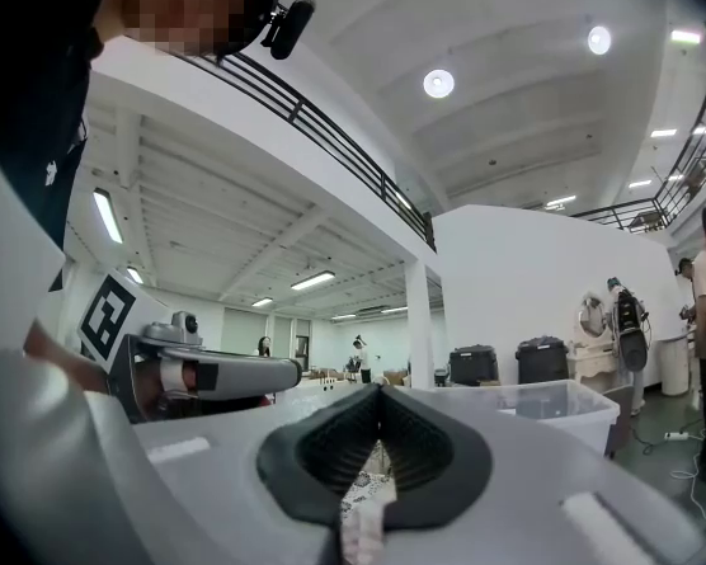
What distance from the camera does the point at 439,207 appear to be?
506.7cm

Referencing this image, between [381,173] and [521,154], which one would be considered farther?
[521,154]

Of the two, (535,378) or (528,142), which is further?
(528,142)

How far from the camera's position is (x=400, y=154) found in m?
3.660

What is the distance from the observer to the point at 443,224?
3.472 m

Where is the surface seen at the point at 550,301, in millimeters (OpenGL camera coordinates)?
(2797, -243, -1889)

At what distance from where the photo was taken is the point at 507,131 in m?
3.325

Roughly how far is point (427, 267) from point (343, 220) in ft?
5.180

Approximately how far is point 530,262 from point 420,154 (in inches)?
159.50

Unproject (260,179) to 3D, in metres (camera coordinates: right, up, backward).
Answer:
(-0.881, 0.964, -1.642)

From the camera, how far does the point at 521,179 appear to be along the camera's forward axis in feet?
14.745

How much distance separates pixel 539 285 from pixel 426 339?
196.0 centimetres

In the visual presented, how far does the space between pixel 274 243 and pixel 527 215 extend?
13.273 ft

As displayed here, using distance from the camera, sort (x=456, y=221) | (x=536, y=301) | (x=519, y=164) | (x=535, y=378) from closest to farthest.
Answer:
1. (x=535, y=378)
2. (x=536, y=301)
3. (x=456, y=221)
4. (x=519, y=164)

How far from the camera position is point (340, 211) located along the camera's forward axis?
71.61 inches

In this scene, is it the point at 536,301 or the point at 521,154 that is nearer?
the point at 536,301

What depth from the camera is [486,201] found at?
18.399 ft

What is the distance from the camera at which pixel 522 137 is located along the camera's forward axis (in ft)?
10.811

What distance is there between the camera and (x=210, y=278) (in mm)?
3925

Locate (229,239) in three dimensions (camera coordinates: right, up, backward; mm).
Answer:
(-1796, 628, -2560)

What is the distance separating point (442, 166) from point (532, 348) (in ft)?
18.249

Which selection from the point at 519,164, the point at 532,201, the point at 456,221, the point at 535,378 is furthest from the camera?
the point at 532,201

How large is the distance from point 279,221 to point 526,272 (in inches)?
140.10
